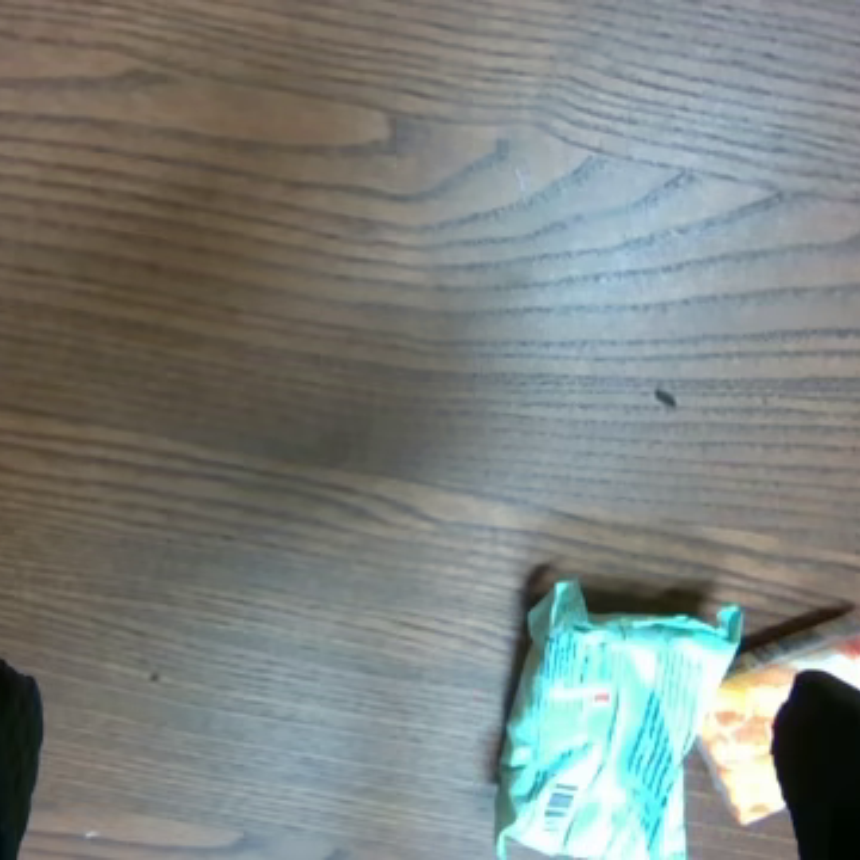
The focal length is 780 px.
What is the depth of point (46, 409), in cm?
27.7
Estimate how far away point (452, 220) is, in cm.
26.0
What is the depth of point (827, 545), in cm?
28.6
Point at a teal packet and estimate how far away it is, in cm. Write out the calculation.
Pixel: (622, 670)
Opposite edges: (511, 713), (690, 744)
Apparent span = sqrt((690 - 511)**2 + (744 - 713)**2) = 182 px
Real span ~ 6.4 cm
Depth = focal length * real span / apparent span = 780 * 6.4 / 182 = 27.4 cm
